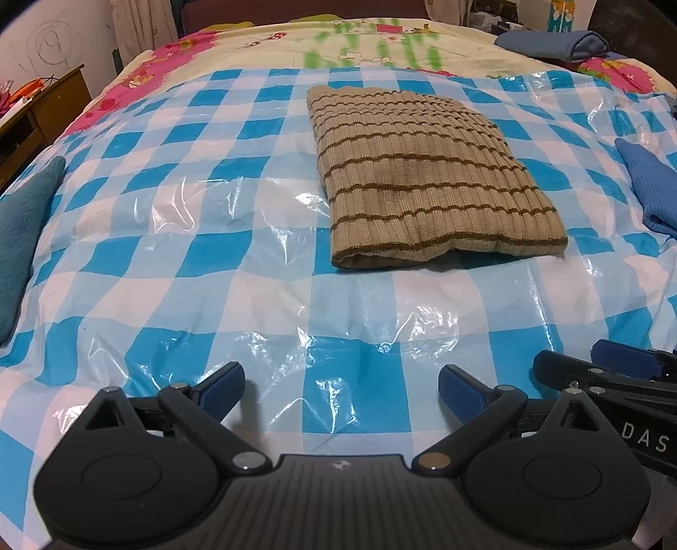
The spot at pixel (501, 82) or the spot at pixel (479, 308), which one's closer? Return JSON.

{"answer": "spot at pixel (479, 308)"}

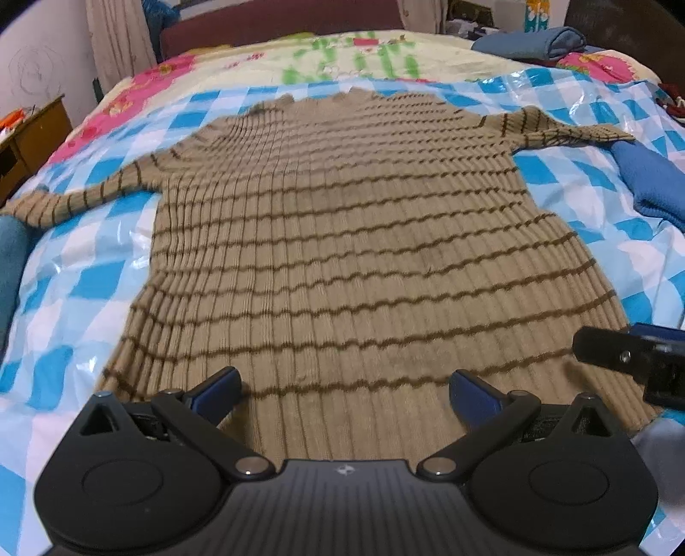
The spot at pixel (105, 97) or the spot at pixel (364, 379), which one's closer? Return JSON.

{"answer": "spot at pixel (364, 379)"}

